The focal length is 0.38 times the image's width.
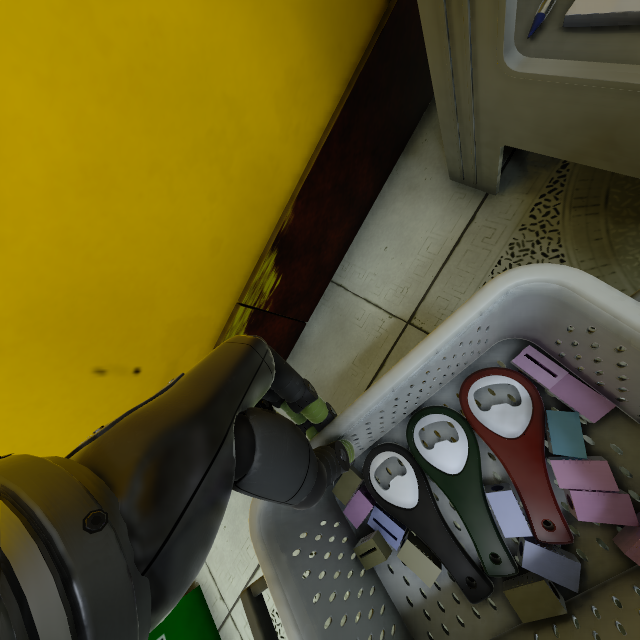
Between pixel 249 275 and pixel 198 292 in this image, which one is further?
pixel 249 275

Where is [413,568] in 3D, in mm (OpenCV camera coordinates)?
(67, 178, 188)

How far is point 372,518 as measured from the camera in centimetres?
20.9

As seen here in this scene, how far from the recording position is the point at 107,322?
215 mm

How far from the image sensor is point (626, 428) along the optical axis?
0.157m

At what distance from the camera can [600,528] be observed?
15.4 cm

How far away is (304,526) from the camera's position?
20.0 centimetres

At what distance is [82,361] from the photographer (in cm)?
21.6

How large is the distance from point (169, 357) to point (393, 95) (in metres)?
0.388

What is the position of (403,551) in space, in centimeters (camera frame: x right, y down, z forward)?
(6.1, 17.0, 19.2)

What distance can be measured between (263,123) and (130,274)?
170 mm

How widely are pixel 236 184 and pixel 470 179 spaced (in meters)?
0.259

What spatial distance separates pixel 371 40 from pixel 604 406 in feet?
1.192

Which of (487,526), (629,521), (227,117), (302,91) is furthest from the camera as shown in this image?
(302,91)

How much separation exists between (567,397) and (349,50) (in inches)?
13.53

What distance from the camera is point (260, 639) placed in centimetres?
15.9

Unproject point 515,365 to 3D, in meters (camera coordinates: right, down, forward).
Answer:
(0.140, 0.033, 0.187)

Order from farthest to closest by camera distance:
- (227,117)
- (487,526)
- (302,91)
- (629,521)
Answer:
(302,91) → (227,117) → (487,526) → (629,521)

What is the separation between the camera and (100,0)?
139mm

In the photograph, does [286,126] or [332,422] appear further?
[286,126]

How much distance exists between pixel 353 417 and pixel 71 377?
23.3 centimetres

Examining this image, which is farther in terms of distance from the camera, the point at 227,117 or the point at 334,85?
the point at 334,85

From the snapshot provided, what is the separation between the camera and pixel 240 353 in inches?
4.58
